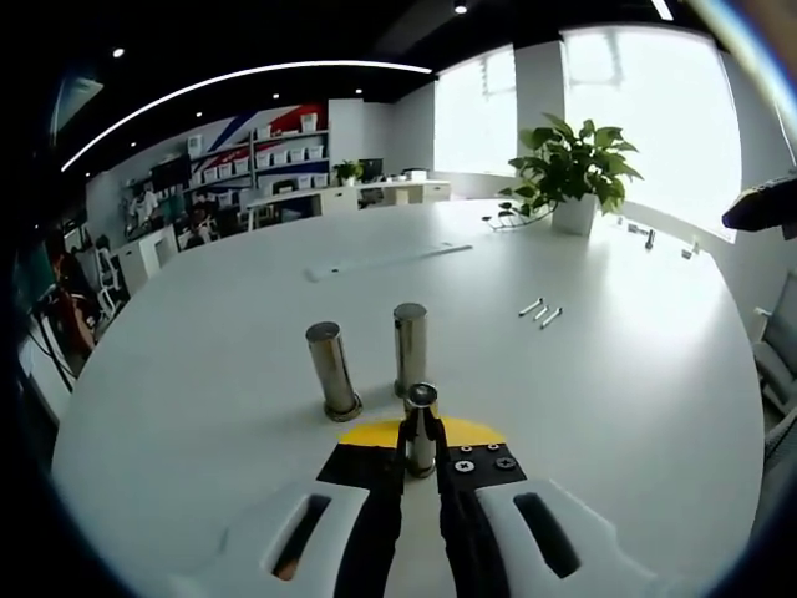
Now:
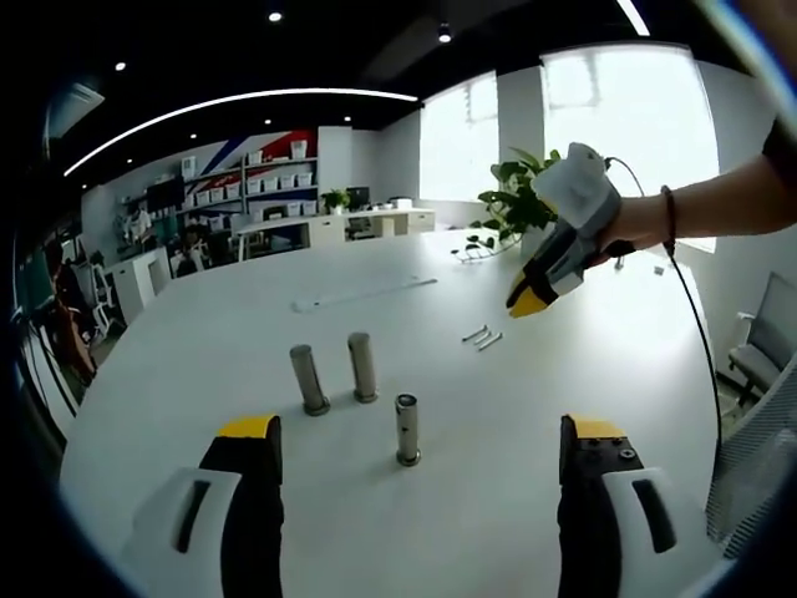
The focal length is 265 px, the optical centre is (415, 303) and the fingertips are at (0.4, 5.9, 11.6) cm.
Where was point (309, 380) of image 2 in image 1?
[335, 372]
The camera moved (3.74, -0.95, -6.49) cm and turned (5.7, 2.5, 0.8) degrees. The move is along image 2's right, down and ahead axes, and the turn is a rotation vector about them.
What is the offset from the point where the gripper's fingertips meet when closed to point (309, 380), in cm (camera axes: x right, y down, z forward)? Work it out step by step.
In image 1: (335, 372)
Lens distortion: too large to triangulate
Depth ≈ 19.9 cm
Right of the camera ≈ -8.7 cm
Down from the camera ≈ 6.4 cm
Offset = (right, down, depth) - fingertips = (-8.7, 6.4, 19.9) - (0.4, 5.9, 11.6) = (-9.1, 0.5, 8.3) cm
If I closed now, would that point be between the fingertips? no
